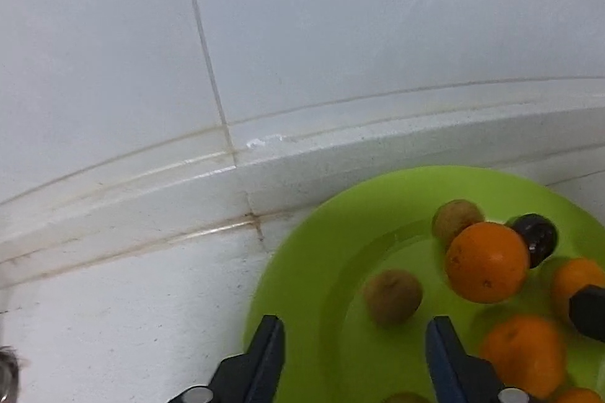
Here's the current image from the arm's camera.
Q1. Is the brown speckled fruit near (392, 296) more than 15 mm wide?
A1. yes

Q2. left or right: which way should the dark fruit near (540, 234) move to be centred horizontally in the shot?
A2. left

Q3. in this photo, which way does the brown speckled fruit near (392, 296) have to slide to end up at the dark fruit near (540, 234): right or left?
A3. right

